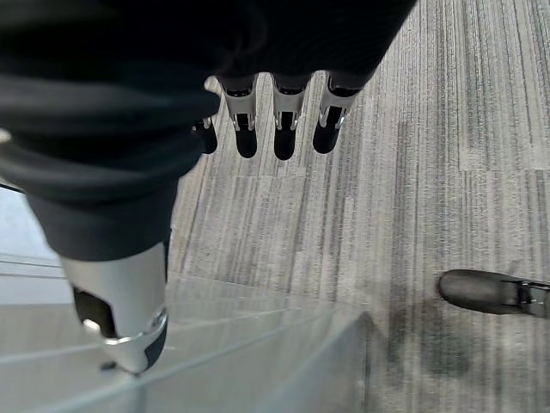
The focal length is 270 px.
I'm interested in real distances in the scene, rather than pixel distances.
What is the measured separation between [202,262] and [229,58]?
0.696 m

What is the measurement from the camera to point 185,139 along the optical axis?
0.060m

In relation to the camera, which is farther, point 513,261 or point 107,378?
point 513,261

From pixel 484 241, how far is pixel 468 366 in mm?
224

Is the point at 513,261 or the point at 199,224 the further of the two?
the point at 199,224

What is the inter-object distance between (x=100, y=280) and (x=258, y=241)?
2.025ft

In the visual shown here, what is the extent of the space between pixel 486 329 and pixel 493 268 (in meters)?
0.107

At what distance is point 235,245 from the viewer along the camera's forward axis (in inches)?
27.49

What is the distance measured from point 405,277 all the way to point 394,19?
0.558 meters

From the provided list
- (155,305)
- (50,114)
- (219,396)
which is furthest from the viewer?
(219,396)

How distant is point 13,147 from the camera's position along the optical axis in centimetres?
4.7

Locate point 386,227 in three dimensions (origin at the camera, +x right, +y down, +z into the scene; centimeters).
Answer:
(26.3, 1.7, 57.5)

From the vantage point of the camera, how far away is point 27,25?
0.038m

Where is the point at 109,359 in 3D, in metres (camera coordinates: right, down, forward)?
(-0.078, 0.072, 0.140)

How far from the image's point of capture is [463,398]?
1.513ft

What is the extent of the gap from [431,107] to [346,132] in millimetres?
183

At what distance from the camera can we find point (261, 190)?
28.02 inches

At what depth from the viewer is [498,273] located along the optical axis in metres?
0.485

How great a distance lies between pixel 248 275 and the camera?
0.663m

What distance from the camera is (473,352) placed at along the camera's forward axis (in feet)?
1.552

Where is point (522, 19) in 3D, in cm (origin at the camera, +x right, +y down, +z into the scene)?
(57.0, -43.9, 57.5)

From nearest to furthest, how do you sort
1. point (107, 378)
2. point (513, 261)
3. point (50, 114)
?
point (50, 114) < point (107, 378) < point (513, 261)

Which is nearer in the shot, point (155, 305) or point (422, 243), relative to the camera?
point (155, 305)
